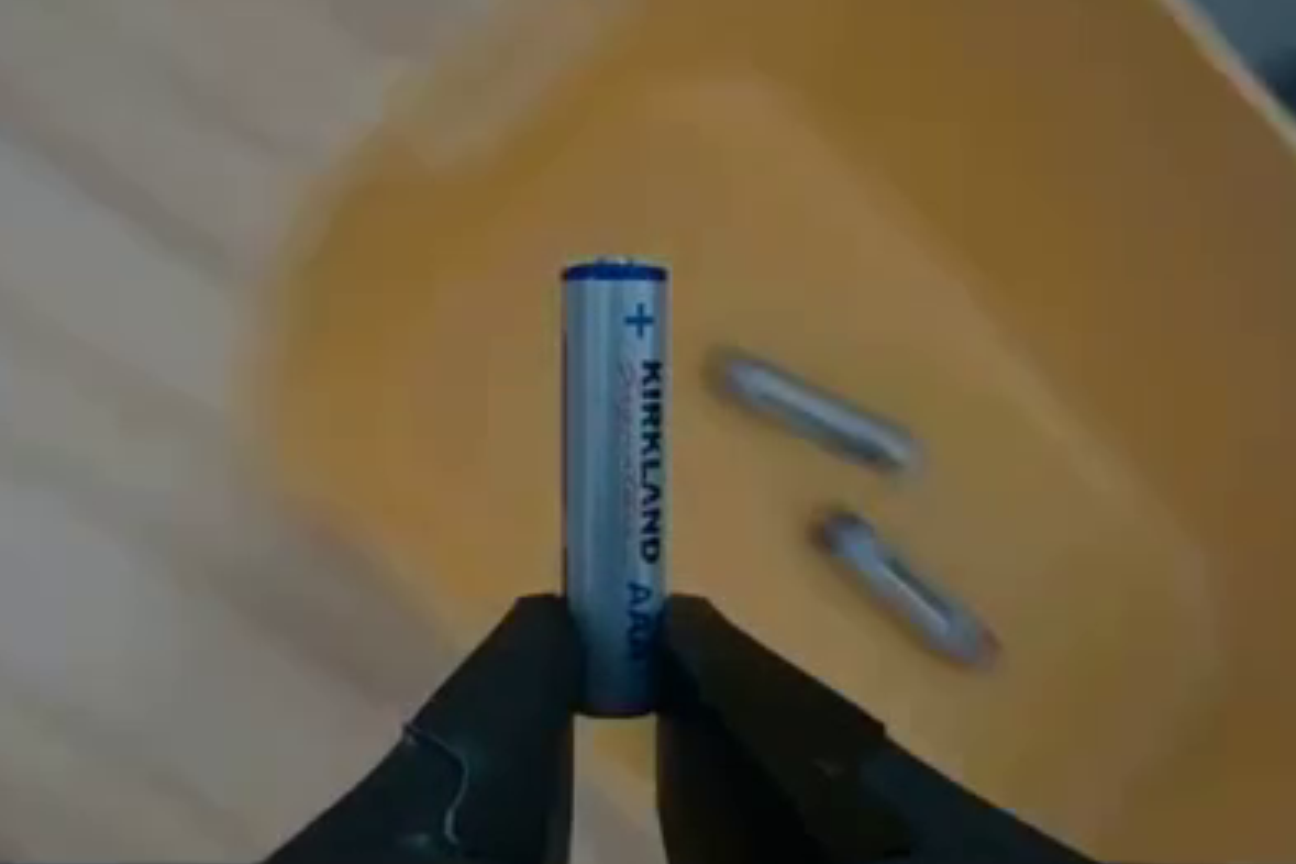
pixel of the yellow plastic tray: x=984, y=354
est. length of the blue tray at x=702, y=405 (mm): not in the image
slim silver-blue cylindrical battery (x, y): x=611, y=479
